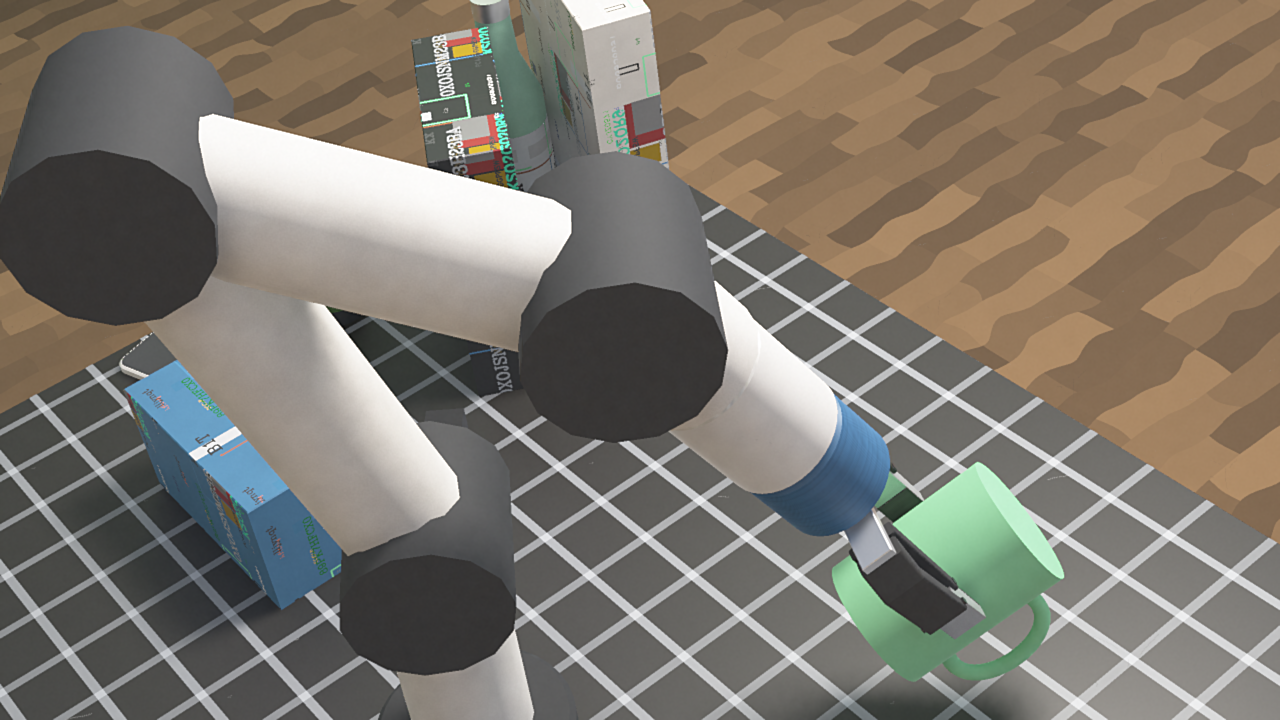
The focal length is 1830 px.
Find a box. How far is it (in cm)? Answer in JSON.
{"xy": [230, 487], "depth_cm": 124.0}
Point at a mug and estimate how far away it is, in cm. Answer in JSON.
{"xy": [981, 567], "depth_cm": 105.2}
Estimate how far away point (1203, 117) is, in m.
2.989
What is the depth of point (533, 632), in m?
1.244
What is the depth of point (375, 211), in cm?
84.4
